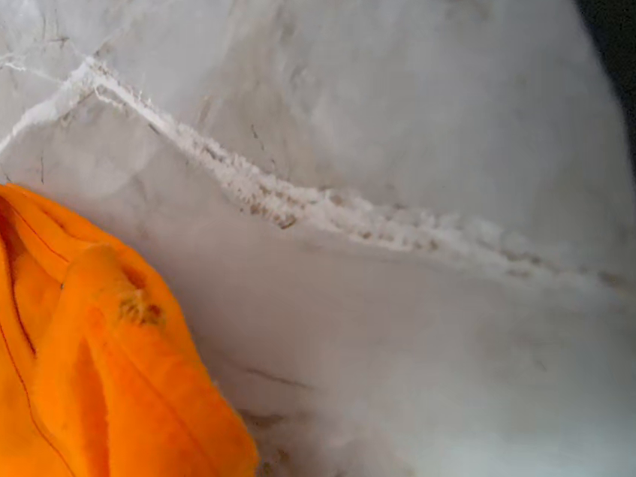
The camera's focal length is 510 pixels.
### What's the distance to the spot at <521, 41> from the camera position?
4.7 inches

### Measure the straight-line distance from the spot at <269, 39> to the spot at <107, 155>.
3.2 inches

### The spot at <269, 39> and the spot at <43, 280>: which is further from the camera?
the spot at <43, 280>

